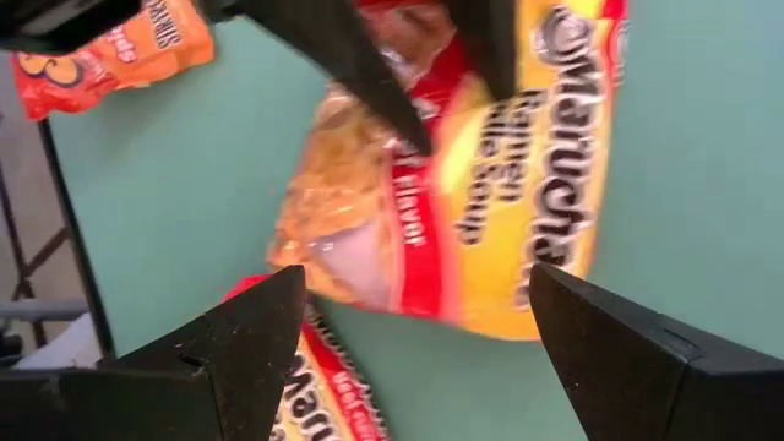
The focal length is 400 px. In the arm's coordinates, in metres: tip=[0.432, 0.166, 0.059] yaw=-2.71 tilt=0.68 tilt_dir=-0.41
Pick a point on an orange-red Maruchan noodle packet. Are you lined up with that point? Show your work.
Orange-red Maruchan noodle packet: at (418, 233)
Where the gripper would land if lowered vertically: (458, 286)
Offset right in the picture ≈ -0.013 m
Offset up in the picture ≈ 0.018 m
Picture right, in the arm's axes = (cos(yaw), sin(yaw)) = (cos(-2.71), sin(-2.71)) = (-0.908, -0.418)
Picture up, in the arm's axes = (-sin(yaw), cos(yaw)) = (0.418, -0.908)
Move = offset right * picture right + offset up * picture up = -0.013 * (-0.908, -0.418) + 0.018 * (0.418, -0.908) = (0.019, -0.011) m
New position = tip + move = (0.432, 0.166) + (0.019, -0.011) = (0.451, 0.155) m
Length of the move = sqrt(0.019^2 + (-0.011)^2) = 0.022 m
Lined up (within 0.02 m)? 0.022 >= 0.02, so no
